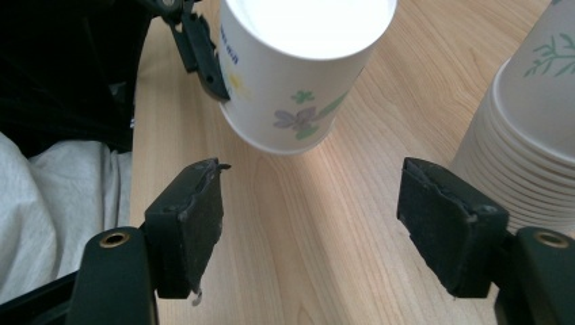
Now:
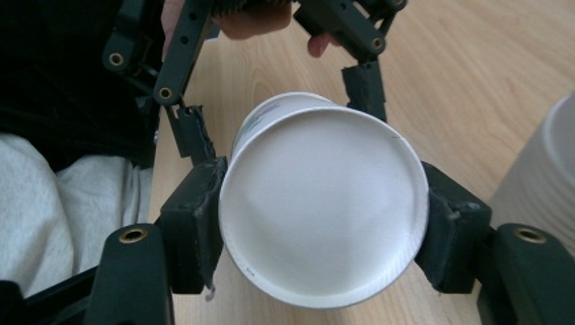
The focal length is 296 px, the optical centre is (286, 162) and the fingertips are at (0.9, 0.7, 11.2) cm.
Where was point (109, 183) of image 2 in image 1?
[86, 166]
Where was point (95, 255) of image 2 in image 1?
[79, 237]
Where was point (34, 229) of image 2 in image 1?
[9, 213]
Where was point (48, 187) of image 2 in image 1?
[19, 172]
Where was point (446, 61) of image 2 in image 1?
[415, 34]
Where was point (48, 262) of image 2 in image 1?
[30, 244]
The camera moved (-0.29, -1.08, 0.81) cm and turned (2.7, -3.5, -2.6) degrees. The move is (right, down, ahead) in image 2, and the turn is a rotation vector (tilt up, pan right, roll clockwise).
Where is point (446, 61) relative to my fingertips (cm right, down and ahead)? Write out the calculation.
Same point in image 1: (415, 34)
Lens distortion: small
Corrected for the turn = (415, 34) rotated by (-2.7, 3.5, 2.6) degrees = (440, 53)
Parallax in y = 53 - 61 = -8 px, too small to triangulate
Depth ≈ 29.8 cm
Right of the camera ≈ 16.3 cm
Down from the camera ≈ -10.3 cm
Offset = (right, down, depth) - fingertips = (16.3, -10.3, 29.8) - (0.9, 0.7, 11.2) = (15.4, -11.0, 18.6) cm
Between the fingers? no
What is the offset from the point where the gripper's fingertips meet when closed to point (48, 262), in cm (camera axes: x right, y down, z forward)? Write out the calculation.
Same point in image 1: (30, 244)
Lens distortion: small
Corrected for the turn = (30, 244) rotated by (-2.7, 3.5, 2.6) degrees = (53, 244)
Parallax in y = 244 - 262 = -18 px
Pixels from centre = 244 - 162 = 82 px
Depth = (focal length · move down - pixels from centre · move ahead) / parallax = (296 · (-1.08) - 82 · 0.81) / (-18) = (-319.68 - 66.42) / (-18) = -386.1 / (-18) = 21.5 cm
Right of the camera ≈ -17.6 cm
Down from the camera ≈ 7.3 cm
Offset = (right, down, depth) - fingertips = (-17.6, 7.3, 21.5) - (0.9, 0.7, 11.2) = (-18.5, 6.6, 10.3) cm
Between the fingers? no
